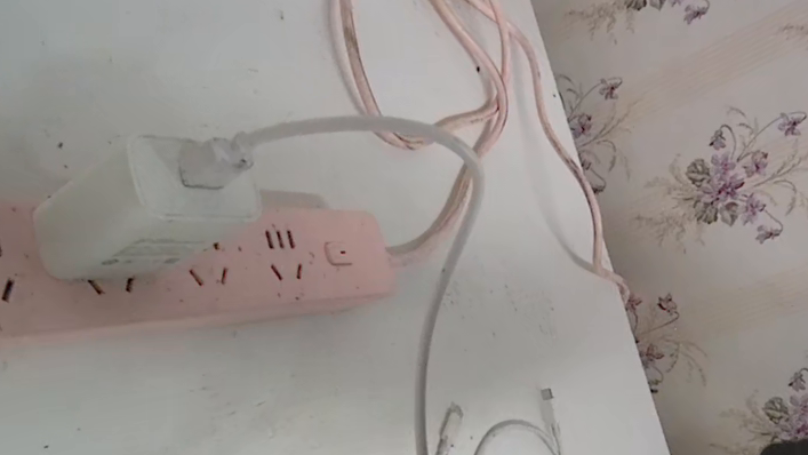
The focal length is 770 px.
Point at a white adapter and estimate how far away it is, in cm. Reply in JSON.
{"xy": [167, 197], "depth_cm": 23.3}
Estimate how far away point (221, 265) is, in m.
0.316
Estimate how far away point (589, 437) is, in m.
0.609
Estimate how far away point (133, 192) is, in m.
0.226
